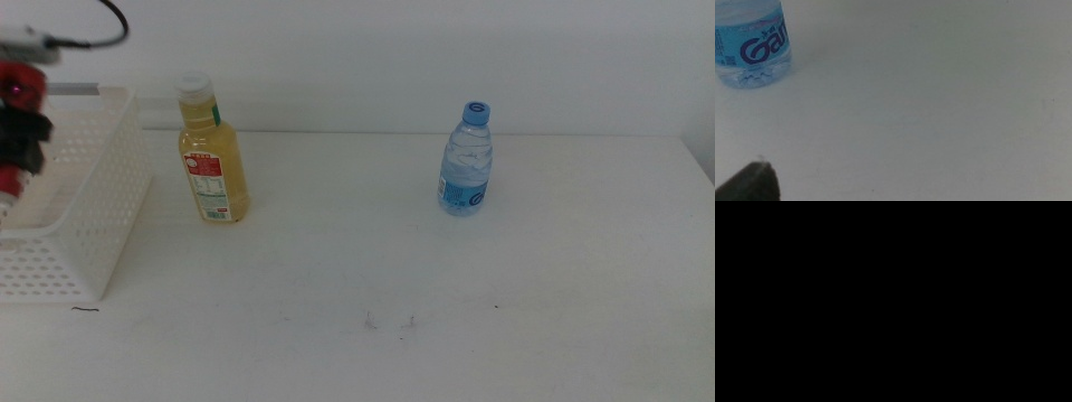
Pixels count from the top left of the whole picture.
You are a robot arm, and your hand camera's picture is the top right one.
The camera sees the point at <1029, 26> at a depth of 54 cm.
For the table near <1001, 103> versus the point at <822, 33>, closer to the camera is the table near <1001, 103>.
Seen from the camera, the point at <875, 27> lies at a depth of 57 cm.
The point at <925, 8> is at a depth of 60 cm.
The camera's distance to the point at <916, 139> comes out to 42 cm.
